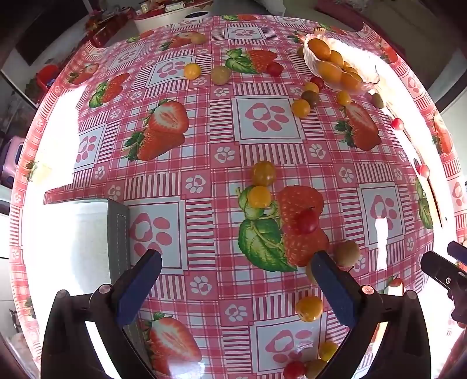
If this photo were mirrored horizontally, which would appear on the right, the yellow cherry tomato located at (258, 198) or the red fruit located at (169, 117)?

the red fruit

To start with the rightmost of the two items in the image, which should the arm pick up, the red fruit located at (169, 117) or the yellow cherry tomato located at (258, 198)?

the yellow cherry tomato

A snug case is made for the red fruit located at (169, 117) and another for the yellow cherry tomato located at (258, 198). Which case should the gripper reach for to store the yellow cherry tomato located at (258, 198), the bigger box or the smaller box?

the smaller box

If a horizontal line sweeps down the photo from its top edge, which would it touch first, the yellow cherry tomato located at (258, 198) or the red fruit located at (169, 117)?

the red fruit

